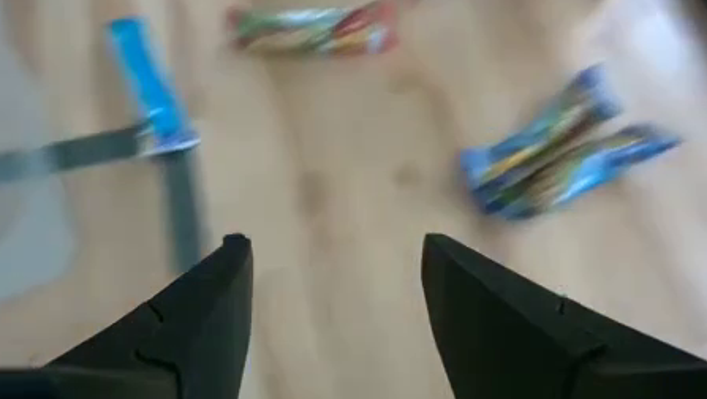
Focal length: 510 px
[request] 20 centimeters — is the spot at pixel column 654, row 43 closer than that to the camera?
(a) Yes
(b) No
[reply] b
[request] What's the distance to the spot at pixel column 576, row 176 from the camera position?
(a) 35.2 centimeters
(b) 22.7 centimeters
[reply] a
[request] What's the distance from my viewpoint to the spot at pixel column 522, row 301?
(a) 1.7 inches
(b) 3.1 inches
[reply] b
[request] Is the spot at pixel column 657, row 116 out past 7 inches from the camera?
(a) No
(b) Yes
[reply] b
